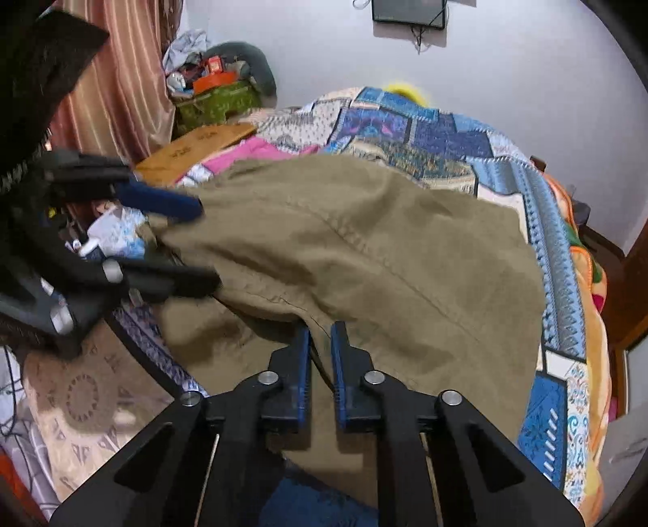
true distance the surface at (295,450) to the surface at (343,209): 131 mm
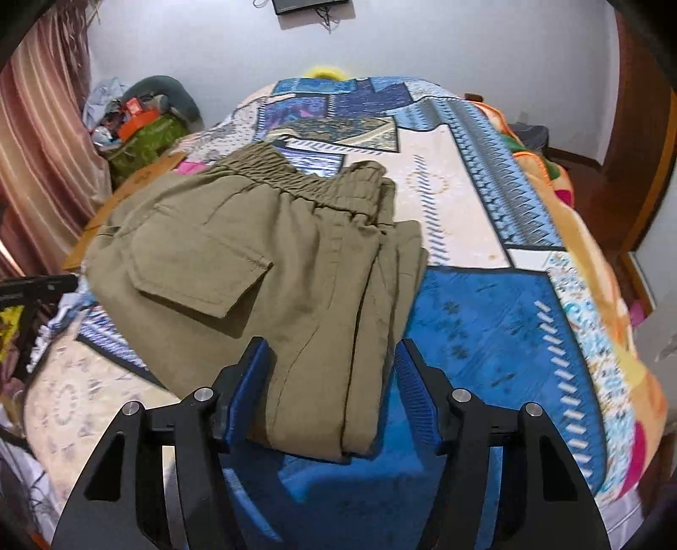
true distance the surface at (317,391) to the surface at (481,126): 473 mm
